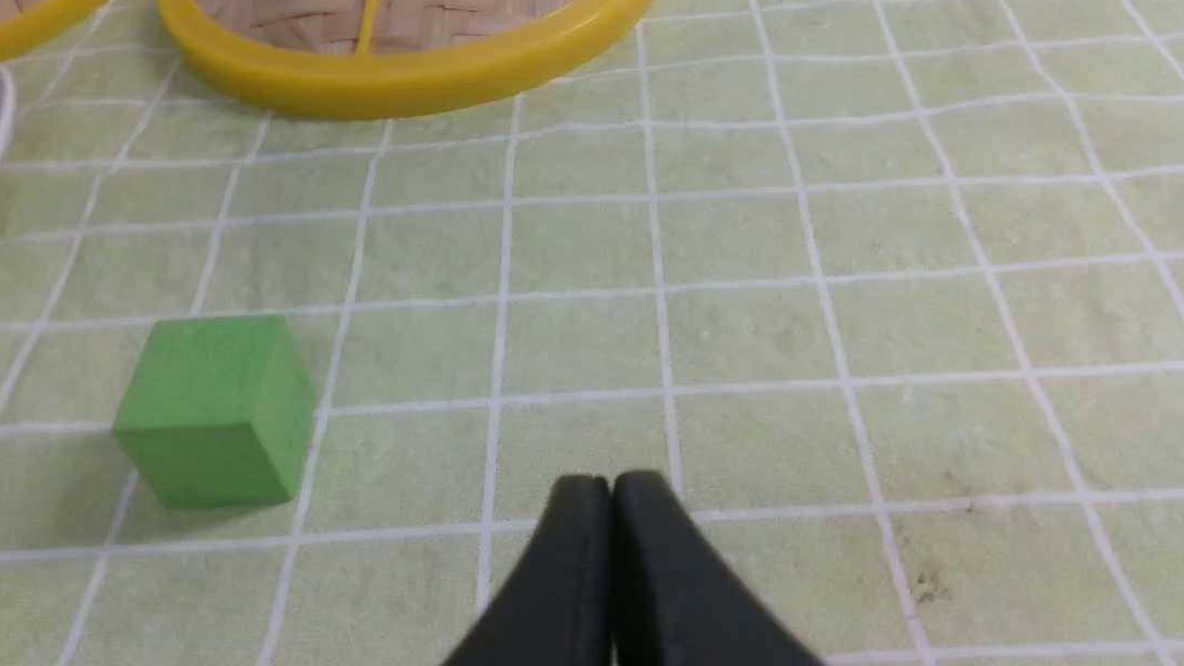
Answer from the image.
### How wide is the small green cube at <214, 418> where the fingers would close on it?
The small green cube at <214, 418>: about 50 mm.

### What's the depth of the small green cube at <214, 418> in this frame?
It's 236 mm away.

